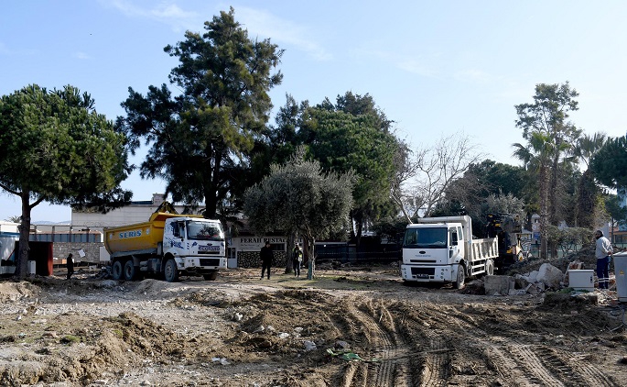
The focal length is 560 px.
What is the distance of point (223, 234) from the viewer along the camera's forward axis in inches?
959

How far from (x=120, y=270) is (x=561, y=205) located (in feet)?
107

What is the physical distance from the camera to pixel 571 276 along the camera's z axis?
16.6 m

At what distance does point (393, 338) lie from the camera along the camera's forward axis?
36.8 feet

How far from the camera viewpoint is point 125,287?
22.9 metres

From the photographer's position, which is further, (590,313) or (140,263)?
(140,263)

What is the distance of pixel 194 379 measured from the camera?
8695mm

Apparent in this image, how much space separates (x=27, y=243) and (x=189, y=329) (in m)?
15.7

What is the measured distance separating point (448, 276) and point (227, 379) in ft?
44.9

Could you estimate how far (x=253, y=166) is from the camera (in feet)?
103

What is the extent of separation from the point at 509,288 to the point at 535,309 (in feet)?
16.3

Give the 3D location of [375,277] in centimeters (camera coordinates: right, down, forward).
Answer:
(315, 424, 2817)

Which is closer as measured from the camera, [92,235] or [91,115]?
[91,115]

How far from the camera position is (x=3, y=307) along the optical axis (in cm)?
1605

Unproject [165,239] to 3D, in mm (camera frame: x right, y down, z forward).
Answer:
(-6285, 1959, 23594)

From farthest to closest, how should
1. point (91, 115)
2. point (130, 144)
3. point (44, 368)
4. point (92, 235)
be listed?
point (92, 235), point (130, 144), point (91, 115), point (44, 368)

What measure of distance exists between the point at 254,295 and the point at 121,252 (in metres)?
11.7

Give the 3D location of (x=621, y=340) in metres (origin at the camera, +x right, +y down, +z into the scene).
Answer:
(5.67, 2.70, 10.23)

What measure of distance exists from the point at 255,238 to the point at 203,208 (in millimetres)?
4483

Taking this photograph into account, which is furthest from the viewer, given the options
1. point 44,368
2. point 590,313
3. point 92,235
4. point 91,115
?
point 92,235

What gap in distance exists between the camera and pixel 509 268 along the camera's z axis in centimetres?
2688

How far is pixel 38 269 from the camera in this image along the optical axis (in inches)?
1129
